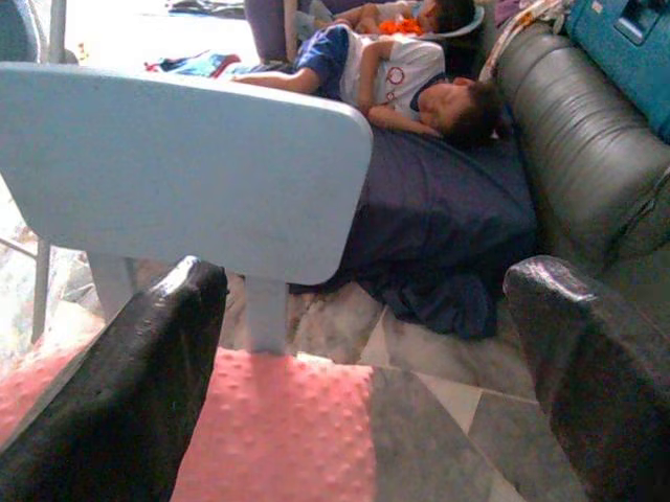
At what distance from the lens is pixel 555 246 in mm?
868

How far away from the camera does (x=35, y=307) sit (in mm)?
815

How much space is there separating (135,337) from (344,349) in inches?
33.41

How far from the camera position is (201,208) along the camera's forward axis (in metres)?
0.398

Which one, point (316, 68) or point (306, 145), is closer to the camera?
point (306, 145)

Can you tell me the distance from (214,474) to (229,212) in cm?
24.1

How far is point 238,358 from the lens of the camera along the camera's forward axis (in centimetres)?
46.9

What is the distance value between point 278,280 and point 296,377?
11.0cm

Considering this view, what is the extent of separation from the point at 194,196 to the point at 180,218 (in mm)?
32

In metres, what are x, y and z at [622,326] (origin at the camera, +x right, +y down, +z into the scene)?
(0.046, 0.013, 0.068)

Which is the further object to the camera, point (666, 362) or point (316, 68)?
point (316, 68)

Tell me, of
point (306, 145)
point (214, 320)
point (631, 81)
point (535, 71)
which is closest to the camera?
point (214, 320)

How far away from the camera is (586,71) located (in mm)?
886

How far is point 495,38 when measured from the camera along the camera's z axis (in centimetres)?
122.8

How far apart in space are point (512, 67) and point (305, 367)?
3.312ft

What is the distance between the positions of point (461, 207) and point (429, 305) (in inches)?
8.86

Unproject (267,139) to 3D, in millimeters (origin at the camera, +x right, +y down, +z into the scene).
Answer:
(-55, -89, 348)

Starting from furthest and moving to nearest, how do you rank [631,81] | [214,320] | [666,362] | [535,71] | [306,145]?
[535,71], [631,81], [306,145], [214,320], [666,362]

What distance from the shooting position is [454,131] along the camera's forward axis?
1.004m

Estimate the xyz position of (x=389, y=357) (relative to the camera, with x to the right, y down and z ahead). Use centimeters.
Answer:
(11.6, 22.9, 88.5)

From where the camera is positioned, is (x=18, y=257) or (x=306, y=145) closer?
(x=306, y=145)

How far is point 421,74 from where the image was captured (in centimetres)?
105.2

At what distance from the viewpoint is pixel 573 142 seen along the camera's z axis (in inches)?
31.55
